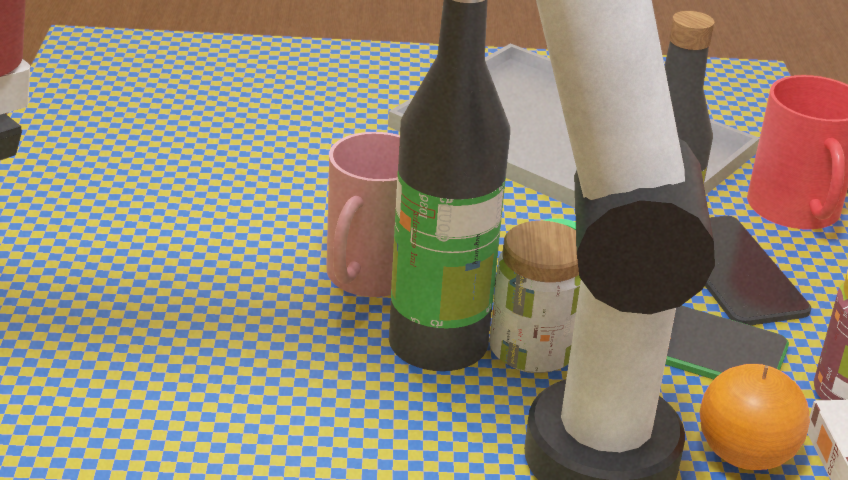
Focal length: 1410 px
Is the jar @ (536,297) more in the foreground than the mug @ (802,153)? yes
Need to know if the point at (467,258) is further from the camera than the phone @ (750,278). no
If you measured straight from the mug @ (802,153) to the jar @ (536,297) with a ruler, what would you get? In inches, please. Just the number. 13
